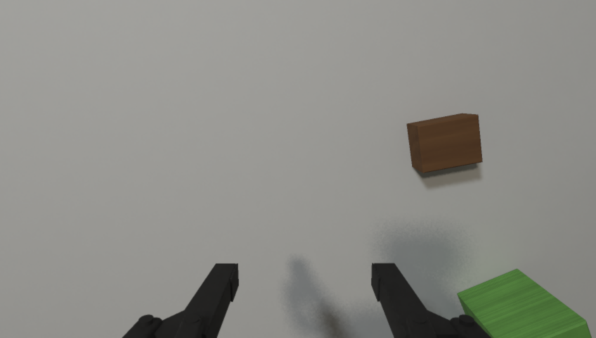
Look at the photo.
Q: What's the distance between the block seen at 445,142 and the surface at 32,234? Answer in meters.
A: 0.324
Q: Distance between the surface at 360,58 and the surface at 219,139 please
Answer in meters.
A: 0.121
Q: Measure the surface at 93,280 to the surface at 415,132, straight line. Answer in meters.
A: 0.280
